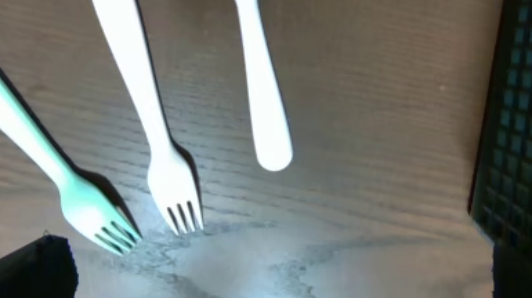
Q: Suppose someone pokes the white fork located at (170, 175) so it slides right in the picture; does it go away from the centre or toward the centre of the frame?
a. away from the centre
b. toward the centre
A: b.
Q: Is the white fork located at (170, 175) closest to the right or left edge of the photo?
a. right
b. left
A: b.
